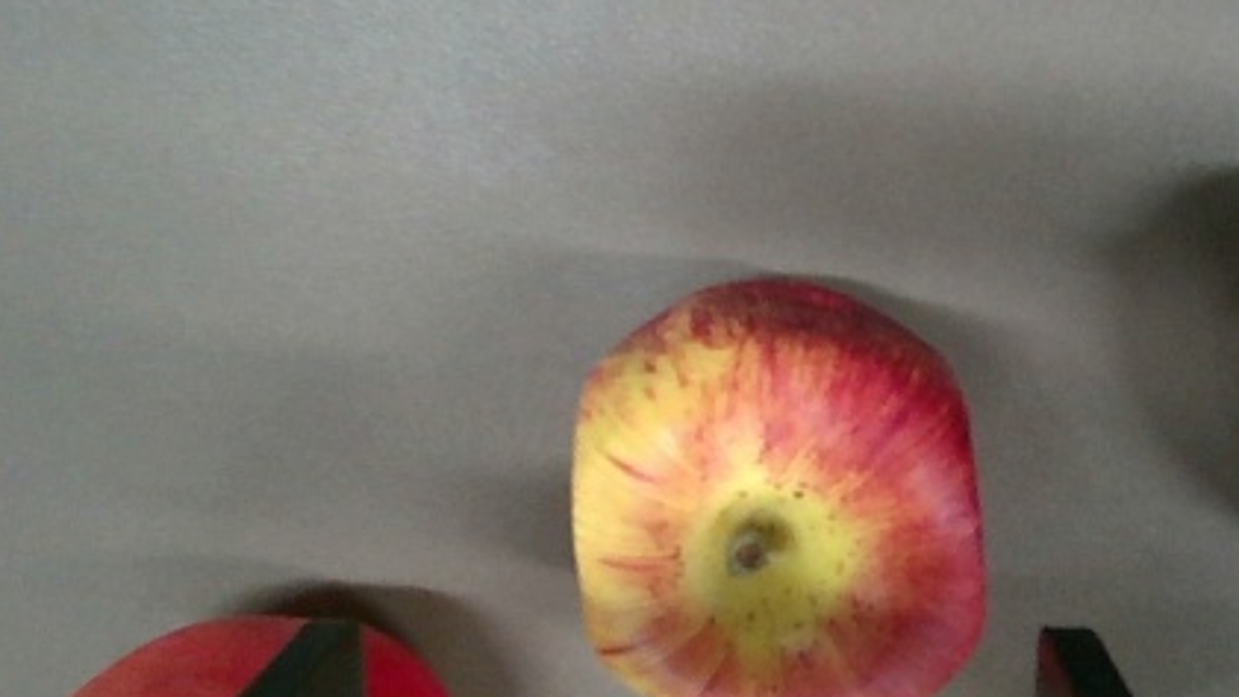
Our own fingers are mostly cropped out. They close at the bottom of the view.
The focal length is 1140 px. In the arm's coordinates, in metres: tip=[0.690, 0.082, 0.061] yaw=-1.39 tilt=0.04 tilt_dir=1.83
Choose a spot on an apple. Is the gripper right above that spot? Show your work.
Apple: at (781, 510)
Spot straight below the gripper: (701, 682)
Offset right in the image ≈ 0.012 m
Offset up in the image ≈ 0.025 m
Image right, in the arm's axes = (cos(yaw), sin(yaw)) = (cos(-1.39), sin(-1.39)) = (0.180, -0.984)
Image up, in the arm's axes = (-sin(yaw), cos(yaw)) = (0.984, 0.180)
Move = offset right × image right + offset up × image up = 0.012 × (0.180, -0.984) + 0.025 × (0.984, 0.180) = (0.027, -0.007) m
Target = tip + move = (0.690, 0.082) + (0.027, -0.007) = (0.717, 0.075) m
Distance to move = √(0.027² + (-0.007)²) = 0.028 m
Lined up (within 0.02 m)? 0.028 ≥ 0.02, so no
